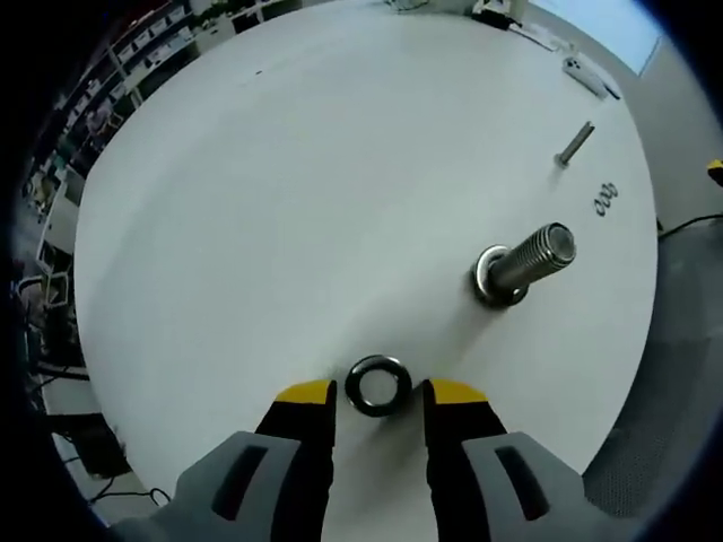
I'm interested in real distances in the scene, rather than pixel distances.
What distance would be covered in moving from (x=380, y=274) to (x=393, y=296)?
0.015 metres

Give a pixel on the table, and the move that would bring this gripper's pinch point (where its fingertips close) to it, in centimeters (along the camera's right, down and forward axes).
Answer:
(282, 191), offset (-6.8, -11.4, 3.7)

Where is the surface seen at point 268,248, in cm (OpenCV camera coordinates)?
(-7.4, -1.9, 15.0)

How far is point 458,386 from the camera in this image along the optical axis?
3.72 inches

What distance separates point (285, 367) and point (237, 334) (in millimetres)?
40

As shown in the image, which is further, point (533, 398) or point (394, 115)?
point (394, 115)

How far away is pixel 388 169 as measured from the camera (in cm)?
16.4

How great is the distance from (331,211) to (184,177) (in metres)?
0.181

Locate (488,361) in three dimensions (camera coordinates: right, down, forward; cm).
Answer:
(6.8, 5.2, 12.9)

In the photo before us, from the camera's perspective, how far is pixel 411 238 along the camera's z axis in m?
0.150

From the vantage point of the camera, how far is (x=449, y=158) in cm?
16.7

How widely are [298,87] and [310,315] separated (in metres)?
0.256

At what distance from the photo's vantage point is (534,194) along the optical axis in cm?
15.9

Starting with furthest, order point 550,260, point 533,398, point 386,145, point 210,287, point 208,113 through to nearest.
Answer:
point 208,113 > point 386,145 > point 210,287 > point 533,398 > point 550,260

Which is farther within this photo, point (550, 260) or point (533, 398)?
point (533, 398)

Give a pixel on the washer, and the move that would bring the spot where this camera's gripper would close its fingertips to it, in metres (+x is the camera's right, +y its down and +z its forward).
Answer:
[377,384], offset (0.003, 0.010, 0.001)

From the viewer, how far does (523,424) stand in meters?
0.116

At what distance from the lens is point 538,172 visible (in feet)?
0.545

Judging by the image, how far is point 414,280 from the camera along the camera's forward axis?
0.469 ft
